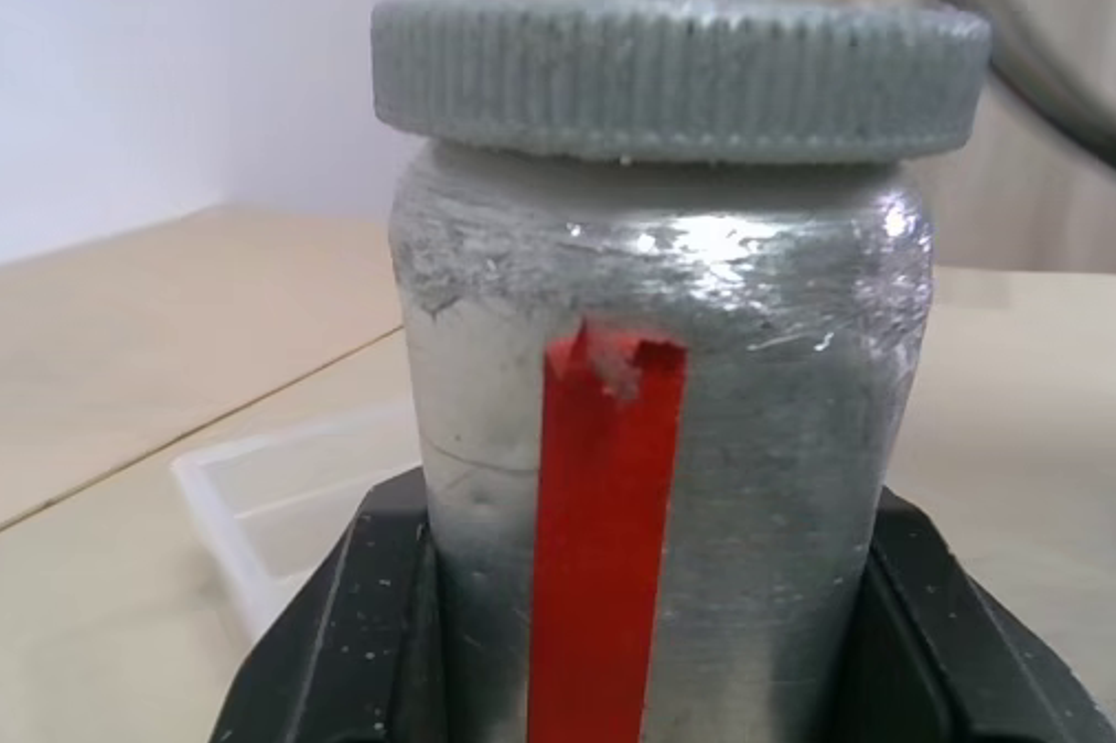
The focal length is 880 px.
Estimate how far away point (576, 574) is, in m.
0.062
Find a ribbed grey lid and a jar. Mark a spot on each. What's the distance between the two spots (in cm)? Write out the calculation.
Ribbed grey lid: pixel (678, 71), depth ≈ 5.4 cm
Jar: pixel (607, 567), depth ≈ 6.1 cm
Offset in the image plane ≈ 3.2 cm
Depth offset = 6.1 - 5.4 = 0.7 cm
Straight-line distance = √(offset in the image plane² + depth offset²) = √(3.2² + 0.7²) = 3.3 cm
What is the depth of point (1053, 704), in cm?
6.1
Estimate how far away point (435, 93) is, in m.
0.060
